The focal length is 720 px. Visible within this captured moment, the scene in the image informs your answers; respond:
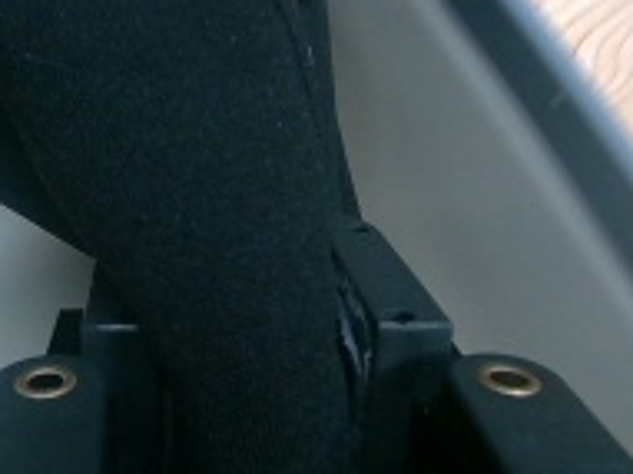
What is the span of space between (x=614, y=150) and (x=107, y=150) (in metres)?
0.086

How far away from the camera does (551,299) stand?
0.148 m

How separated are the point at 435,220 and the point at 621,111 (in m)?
0.132

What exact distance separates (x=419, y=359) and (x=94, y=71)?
48mm

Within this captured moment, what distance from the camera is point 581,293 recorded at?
14.1 cm

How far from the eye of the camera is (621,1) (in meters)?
0.290

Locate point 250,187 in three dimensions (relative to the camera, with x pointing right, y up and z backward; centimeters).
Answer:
(-0.8, 0.5, -8.0)

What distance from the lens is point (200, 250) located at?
7.8 cm

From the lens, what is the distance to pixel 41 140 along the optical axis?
0.076 metres

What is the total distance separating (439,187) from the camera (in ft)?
0.534

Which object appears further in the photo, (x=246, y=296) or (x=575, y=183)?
(x=575, y=183)

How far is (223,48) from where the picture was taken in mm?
80

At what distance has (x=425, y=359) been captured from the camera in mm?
85

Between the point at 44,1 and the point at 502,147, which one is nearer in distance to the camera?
the point at 44,1

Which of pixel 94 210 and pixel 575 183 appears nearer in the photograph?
pixel 94 210

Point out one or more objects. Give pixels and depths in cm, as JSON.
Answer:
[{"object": "glove", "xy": [180, 134], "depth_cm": 7.7}]

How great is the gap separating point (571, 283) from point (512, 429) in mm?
77

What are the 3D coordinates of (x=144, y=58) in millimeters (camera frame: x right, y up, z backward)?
(-19, 19, -76)
